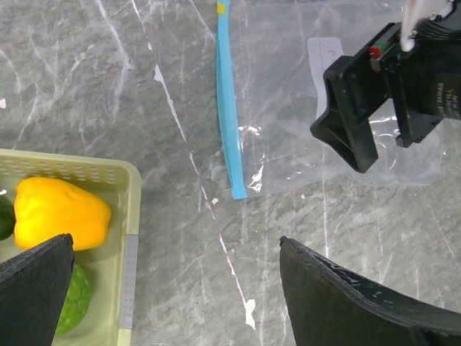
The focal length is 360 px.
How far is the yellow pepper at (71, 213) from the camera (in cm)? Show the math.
Real span: about 8.4 cm
Edge pixels: (15, 212), (110, 215)
Apparent span = sqrt((110 - 15)^2 + (215 - 212)^2) = 95 px
Depth = focal length * real span / apparent span = 360 * 8.4 / 95 = 31.8 cm
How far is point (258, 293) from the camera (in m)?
0.412
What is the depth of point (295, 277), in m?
0.126
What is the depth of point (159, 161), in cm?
41.2
